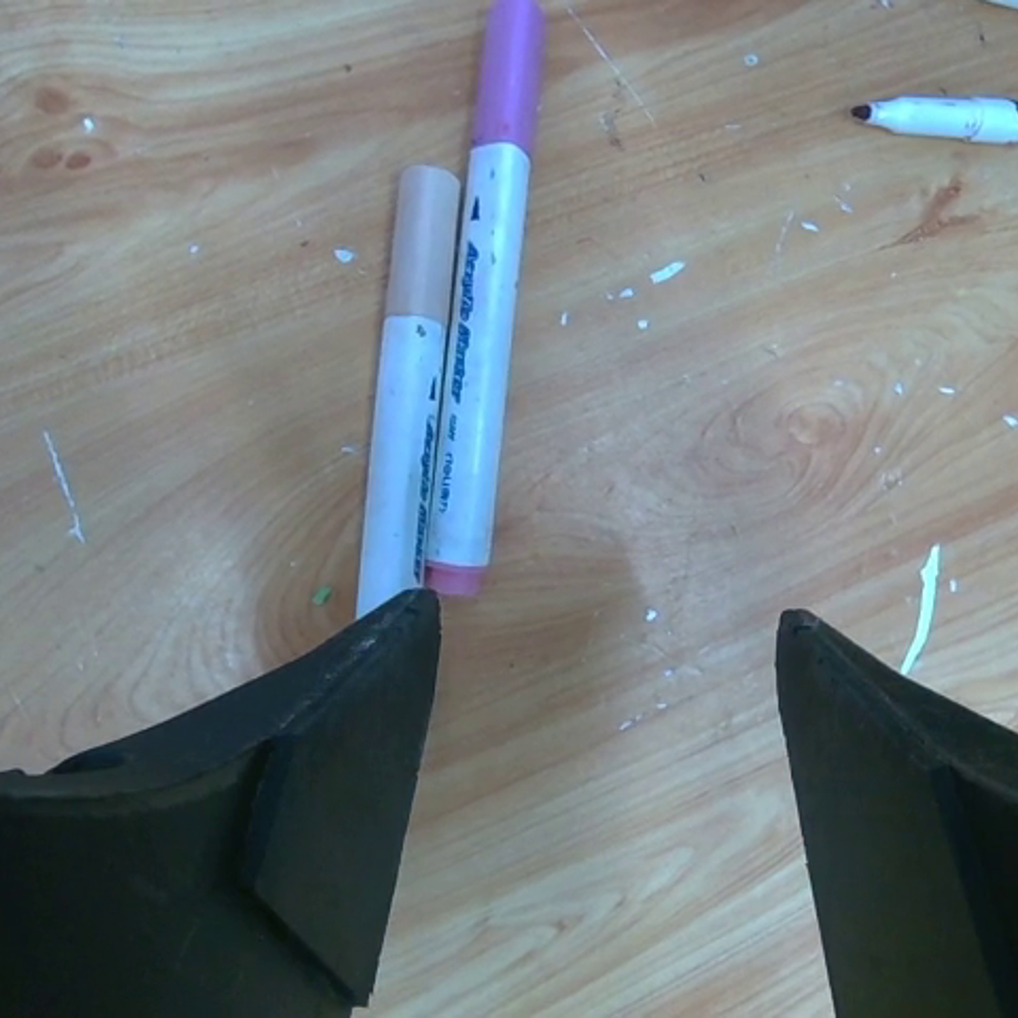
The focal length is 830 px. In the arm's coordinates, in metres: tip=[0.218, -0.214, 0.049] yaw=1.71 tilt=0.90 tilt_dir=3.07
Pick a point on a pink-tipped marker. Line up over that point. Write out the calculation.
Pink-tipped marker: at (514, 41)
Where the gripper would land: (563, 598)
Error right in the image ≈ -0.016 m
Error up in the image ≈ 0.114 m
Image right, in the arm's axes = (cos(yaw), sin(yaw)) = (cos(1.71), sin(1.71)) = (-0.139, 0.990)
Image up, in the arm's axes = (-sin(yaw), cos(yaw)) = (-0.990, -0.139)
Move = error right × image right + error up × image up = -0.016 × (-0.139, 0.990) + 0.114 × (-0.990, -0.139) = (-0.111, -0.032) m
New position = tip + move = (0.218, -0.214) + (-0.111, -0.032) = (0.107, -0.246) m
Length of the move = √((-0.111)² + (-0.032)²) = 0.116 m
Lined up already (within 0.02 m)? 0.116 ≥ 0.02, so no
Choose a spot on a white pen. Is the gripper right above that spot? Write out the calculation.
White pen: at (429, 189)
Where the gripper would land: (563, 598)
Error right in the image ≈ -0.032 m
Error up in the image ≈ 0.083 m
Image right, in the arm's axes = (cos(yaw), sin(yaw)) = (cos(1.71), sin(1.71)) = (-0.139, 0.990)
Image up, in the arm's axes = (-sin(yaw), cos(yaw)) = (-0.990, -0.139)
Move = error right × image right + error up × image up = -0.032 × (-0.139, 0.990) + 0.083 × (-0.990, -0.139) = (-0.078, -0.043) m
New position = tip + move = (0.218, -0.214) + (-0.078, -0.043) = (0.140, -0.257) m
Length of the move = √((-0.078)² + (-0.043)²) = 0.089 m
Lined up (within 0.02 m)? 0.089 ≥ 0.02, so no
